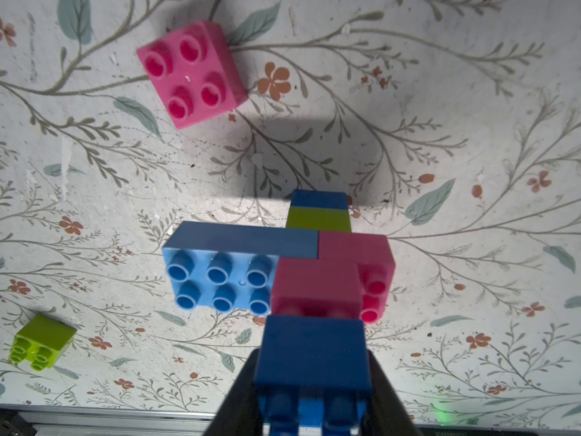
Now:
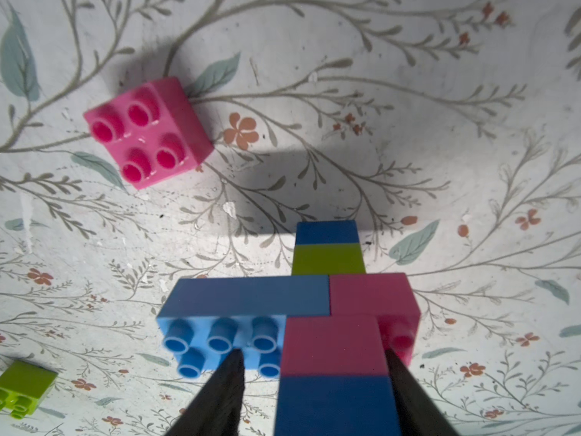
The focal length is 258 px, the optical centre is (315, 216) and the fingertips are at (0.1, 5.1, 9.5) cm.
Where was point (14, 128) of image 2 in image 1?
[63, 71]
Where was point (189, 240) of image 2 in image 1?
[216, 192]
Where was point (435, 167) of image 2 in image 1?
[454, 124]
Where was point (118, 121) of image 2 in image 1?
[169, 56]
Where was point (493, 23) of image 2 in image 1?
out of view
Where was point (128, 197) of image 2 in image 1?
[163, 145]
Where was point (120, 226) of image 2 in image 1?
[152, 175]
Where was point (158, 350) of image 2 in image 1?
[175, 308]
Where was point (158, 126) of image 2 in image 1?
[205, 63]
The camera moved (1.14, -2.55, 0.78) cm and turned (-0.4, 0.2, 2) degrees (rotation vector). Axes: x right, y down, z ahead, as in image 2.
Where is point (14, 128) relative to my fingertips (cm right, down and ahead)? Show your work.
In image 1: (63, 71)
Lens distortion: small
With the camera's turn undone = (63, 71) rotated by (0.4, -0.2, -2) degrees = (55, 77)
Shift in y = 77 - 128 = -51 px
Pixels from centre = 77 - 216 = -139 px
Depth = (focal length × move down - pixels from centre × move ahead) / shift = (258 × (-2.55) - (-139) × 0.78) / (-51) = (-657.9 - (-108.42)) / (-51) = -549.48 / (-51) = 10.8 cm
Right of the camera ≈ -12.7 cm
Down from the camera ≈ -3.4 cm
From the fingertips = (right, down, depth) - fingertips = (-12.7, -3.4, 10.8) - (0.1, 5.1, 9.5) = (-12.8, -8.5, 1.3) cm
Between the fingers? no
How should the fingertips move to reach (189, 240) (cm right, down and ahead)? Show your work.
In image 1: (216, 192)
Lens distortion: small
With the camera's turn undone = (216, 192) rotated by (0.4, -0.2, -2) degrees = (214, 194)
Shift in y = 194 - 240 = -46 px
Pixels from centre = 194 - 216 = -22 px
Depth = (focal length × move down - pixels from centre × move ahead) / shift = (258 × (-2.55) - (-22) × 0.78) / (-46) = (-657.9 - (-17.16)) / (-46) = -640.74 / (-46) = 13.9 cm
Right of the camera = (x - centre x) × depth / focal length = (189 - 315) × 13.9 / 258 = -6.8 cm
Down from the camera = (y - centre y) × depth / focal length = (240 - 216) × 13.9 / 258 = 1.3 cm
From the fingertips = (right, down, depth) - fingertips = (-6.8, 1.3, 13.9) - (0.1, 5.1, 9.5) = (-6.9, -3.8, 4.4) cm
Between the fingers? no
